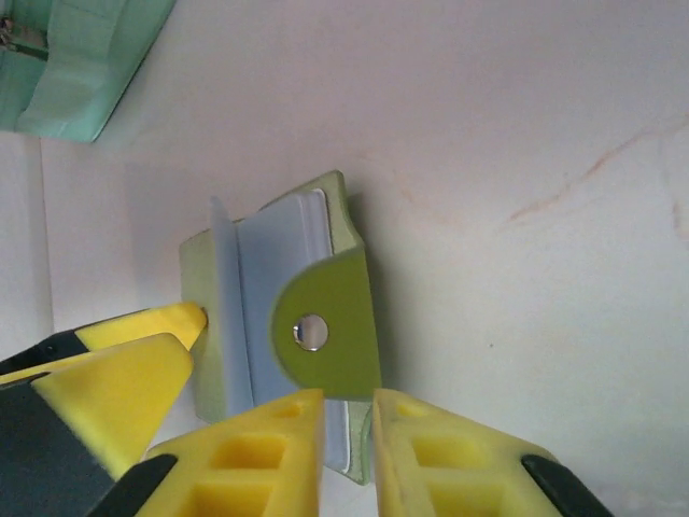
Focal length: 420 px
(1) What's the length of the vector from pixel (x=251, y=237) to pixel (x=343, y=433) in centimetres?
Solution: 9.1
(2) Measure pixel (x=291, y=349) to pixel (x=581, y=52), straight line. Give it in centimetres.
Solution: 10.8
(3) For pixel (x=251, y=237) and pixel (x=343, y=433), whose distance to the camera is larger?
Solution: pixel (x=251, y=237)
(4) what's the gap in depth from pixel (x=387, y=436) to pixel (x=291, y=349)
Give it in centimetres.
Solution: 5.0
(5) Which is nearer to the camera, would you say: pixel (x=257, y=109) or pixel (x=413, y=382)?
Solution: pixel (x=413, y=382)
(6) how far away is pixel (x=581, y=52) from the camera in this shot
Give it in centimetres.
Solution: 10.3
